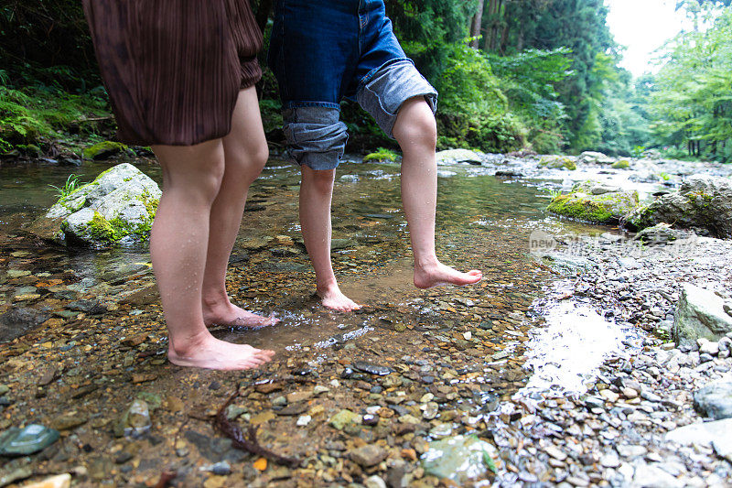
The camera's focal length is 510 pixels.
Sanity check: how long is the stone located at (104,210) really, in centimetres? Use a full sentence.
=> Along its longest axis, the stone located at (104,210) measures 52.8 centimetres.
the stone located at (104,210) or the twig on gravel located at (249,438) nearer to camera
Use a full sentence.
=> Between the stone located at (104,210) and the twig on gravel located at (249,438), the one closer to the camera is the twig on gravel.
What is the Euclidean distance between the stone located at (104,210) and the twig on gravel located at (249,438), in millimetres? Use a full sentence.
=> The distance of the stone located at (104,210) from the twig on gravel located at (249,438) is about 1541 millimetres.
